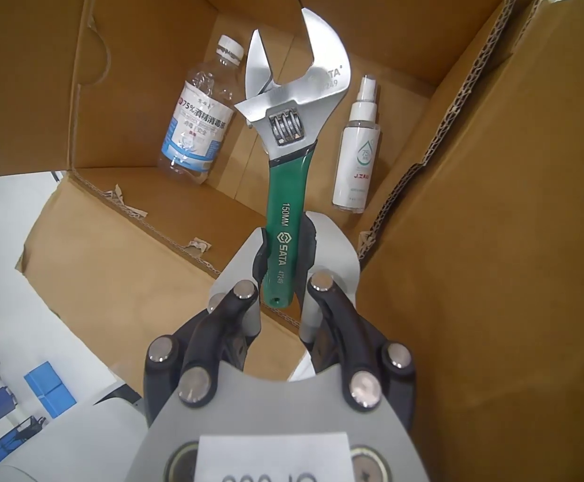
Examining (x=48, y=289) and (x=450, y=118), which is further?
(x=48, y=289)

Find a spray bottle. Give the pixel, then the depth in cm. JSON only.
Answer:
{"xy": [357, 152], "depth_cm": 23.6}

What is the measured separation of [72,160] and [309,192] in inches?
10.45

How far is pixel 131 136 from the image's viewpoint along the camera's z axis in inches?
10.13

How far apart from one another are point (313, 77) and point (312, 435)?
123 mm

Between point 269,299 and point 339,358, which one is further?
point 269,299

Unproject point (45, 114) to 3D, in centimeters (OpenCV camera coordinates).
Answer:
(-22.0, -11.3, 17.2)

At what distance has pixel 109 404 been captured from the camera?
15.35 inches

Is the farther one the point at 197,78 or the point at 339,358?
the point at 197,78

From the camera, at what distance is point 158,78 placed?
24.6 centimetres

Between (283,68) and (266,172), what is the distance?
0.129 m

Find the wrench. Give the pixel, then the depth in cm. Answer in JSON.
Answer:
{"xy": [289, 132], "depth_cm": 10.1}

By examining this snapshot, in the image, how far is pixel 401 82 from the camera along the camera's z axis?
0.229 meters

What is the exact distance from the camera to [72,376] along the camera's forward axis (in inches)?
79.98

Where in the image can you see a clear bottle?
(200, 128)

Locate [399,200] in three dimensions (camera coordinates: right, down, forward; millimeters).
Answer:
(69, -26, 145)

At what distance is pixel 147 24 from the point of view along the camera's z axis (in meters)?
0.202

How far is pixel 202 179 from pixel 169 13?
188 millimetres

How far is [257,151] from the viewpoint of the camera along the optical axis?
303mm

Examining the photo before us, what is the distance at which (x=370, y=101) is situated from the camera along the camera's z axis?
0.739 feet
